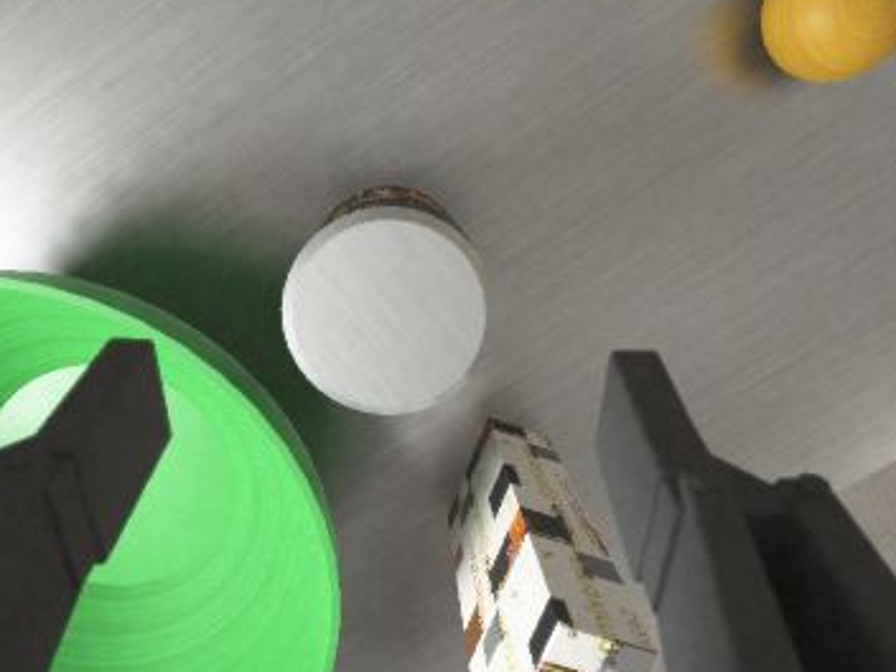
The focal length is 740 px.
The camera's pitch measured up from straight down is 16°.
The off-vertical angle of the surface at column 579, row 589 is 0°.
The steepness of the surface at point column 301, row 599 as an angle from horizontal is 63°.
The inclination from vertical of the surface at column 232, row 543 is 50°.
